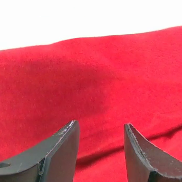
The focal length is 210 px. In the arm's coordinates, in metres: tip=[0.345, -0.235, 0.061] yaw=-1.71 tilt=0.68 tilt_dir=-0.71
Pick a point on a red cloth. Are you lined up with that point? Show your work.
Red cloth: pixel (124, 75)
Spot straight below the gripper: (87, 112)
Offset right in the picture ≈ 0.031 m
Offset up in the picture ≈ 0.032 m
Picture right, in the arm's axes = (cos(yaw), sin(yaw)) = (cos(-1.71), sin(-1.71)) = (-0.139, -0.990)
Picture up, in the arm's axes = (-sin(yaw), cos(yaw)) = (0.990, -0.139)
Move = offset right · picture right + offset up · picture up = 0.031 · (-0.139, -0.990) + 0.032 · (0.990, -0.139) = (0.027, -0.035) m
New position = tip + move = (0.345, -0.235) + (0.027, -0.035) = (0.372, -0.270) m
Distance to move = √(0.027² + (-0.035)²) = 0.044 m
Lined up (within 0.02 m)? 0.044 ≥ 0.02, so no
